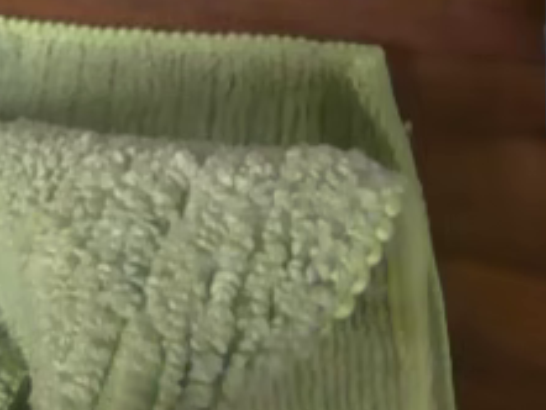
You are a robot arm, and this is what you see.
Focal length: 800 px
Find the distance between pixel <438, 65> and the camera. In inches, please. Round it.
7 in
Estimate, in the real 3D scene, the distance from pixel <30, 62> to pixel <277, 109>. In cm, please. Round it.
6 cm
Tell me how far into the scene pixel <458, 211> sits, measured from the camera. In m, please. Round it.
0.17 m
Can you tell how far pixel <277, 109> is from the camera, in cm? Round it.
18 cm
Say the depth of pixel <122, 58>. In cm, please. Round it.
18 cm
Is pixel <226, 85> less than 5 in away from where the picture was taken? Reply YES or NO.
NO
